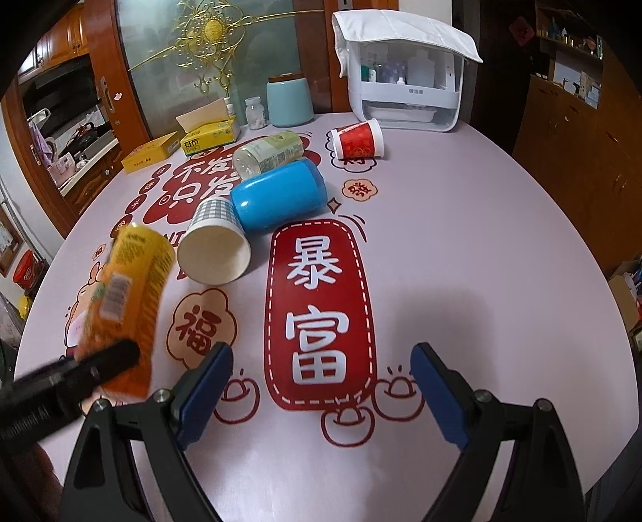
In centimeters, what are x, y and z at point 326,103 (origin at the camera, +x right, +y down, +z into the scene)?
(1.4, -49.6, 57.7)

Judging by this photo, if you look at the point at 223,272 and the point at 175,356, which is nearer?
the point at 175,356

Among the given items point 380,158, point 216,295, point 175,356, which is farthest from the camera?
point 380,158

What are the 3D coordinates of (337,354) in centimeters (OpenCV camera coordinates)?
(1.3, 6.3, 19.2)

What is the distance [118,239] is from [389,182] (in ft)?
1.11

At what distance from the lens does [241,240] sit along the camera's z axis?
0.716 feet

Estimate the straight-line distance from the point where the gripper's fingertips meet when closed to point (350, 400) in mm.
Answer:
73

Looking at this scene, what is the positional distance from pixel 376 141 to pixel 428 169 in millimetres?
100

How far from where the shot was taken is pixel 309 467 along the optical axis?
139 millimetres

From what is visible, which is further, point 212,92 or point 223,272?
point 212,92

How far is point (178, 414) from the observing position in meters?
0.06

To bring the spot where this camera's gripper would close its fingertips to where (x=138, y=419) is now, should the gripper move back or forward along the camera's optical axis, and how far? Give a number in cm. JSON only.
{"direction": "back", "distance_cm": 7.4}

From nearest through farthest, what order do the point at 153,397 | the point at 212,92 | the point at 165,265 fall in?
1. the point at 153,397
2. the point at 165,265
3. the point at 212,92

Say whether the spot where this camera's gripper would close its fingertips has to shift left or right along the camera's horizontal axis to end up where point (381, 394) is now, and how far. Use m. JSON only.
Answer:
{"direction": "right", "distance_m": 0.045}

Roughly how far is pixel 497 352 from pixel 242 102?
797 mm

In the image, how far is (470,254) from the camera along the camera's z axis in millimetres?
245

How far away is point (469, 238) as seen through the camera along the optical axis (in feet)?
0.85

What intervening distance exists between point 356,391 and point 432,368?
0.10 meters

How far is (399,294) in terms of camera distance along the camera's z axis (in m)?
0.22

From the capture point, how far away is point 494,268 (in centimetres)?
23.1

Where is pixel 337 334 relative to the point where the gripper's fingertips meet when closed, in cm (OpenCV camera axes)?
(1.2, 1.2, 7.4)

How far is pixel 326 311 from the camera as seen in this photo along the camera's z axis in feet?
0.71

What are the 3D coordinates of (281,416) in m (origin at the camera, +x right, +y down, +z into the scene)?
(-0.031, 0.107, 0.164)

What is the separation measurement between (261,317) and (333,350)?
0.07 meters

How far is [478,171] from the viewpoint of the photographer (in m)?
0.36

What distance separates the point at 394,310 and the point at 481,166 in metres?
0.38

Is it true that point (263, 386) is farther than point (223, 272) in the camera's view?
No
